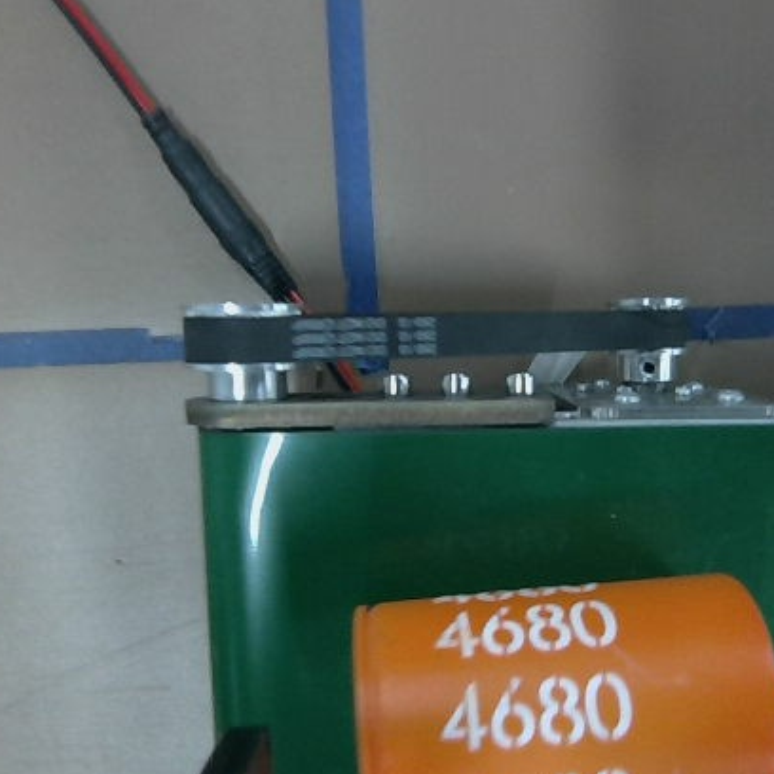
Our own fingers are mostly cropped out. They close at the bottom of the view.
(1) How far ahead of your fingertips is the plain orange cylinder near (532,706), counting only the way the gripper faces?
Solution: 0.9 centimeters
